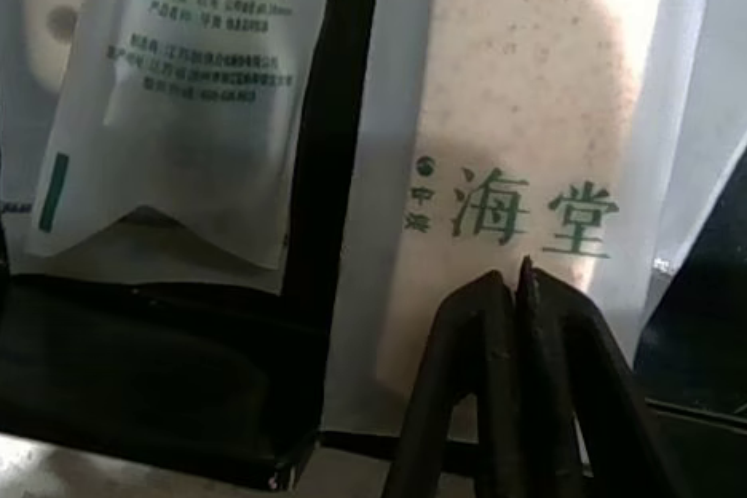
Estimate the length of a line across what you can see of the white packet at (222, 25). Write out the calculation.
Real span ≈ 2.9 cm
Edge pixels: (86, 3), (314, 40)
Apparent span = √((314 − 86)² + (40 − 3)²) = 231 px
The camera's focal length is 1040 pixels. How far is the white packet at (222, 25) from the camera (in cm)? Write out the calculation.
Distance = focal length × real span ÷ apparent span = 1040 × 2.9 ÷ 231 = 13.1 cm
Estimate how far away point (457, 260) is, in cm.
13.4
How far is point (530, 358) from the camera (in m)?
0.12
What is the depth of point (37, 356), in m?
0.13
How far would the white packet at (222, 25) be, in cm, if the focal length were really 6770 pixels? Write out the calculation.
Distance = focal length × real span ÷ apparent span = 6770 × 2.9 ÷ 231 = 85.0 cm
